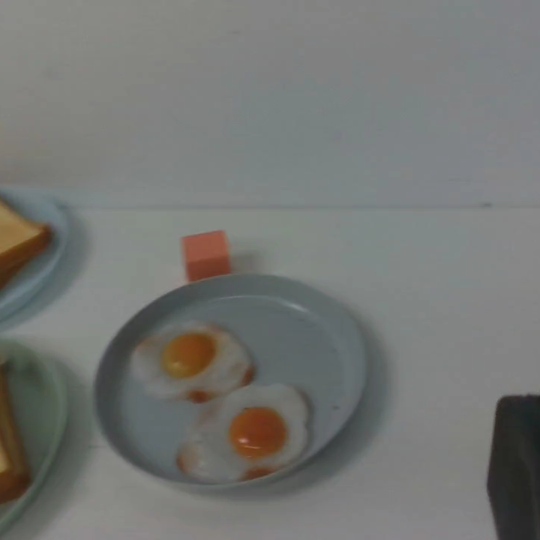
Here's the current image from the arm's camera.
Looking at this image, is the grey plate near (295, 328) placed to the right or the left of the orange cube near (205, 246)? Right.
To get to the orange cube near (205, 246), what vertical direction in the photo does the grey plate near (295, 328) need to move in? Up.
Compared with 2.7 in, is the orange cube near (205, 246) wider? Nope.
